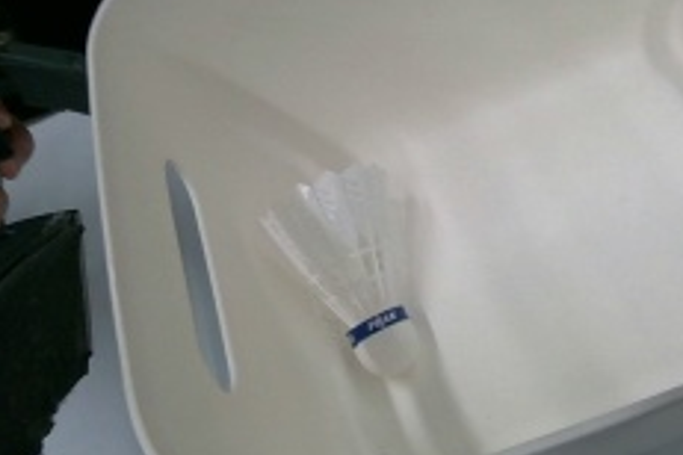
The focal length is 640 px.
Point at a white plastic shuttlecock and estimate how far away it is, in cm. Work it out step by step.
Location: (335, 228)
Edges: (312, 183), (415, 327)
Span in the image = √((415 − 312)² + (327 − 183)²) = 177 px
Real span ≈ 7.5 cm
Depth = focal length × real span ÷ span in the image = 640 × 7.5 ÷ 177 = 27.1 cm
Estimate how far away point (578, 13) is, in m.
0.295
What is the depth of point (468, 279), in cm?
28.0
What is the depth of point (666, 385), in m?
0.238
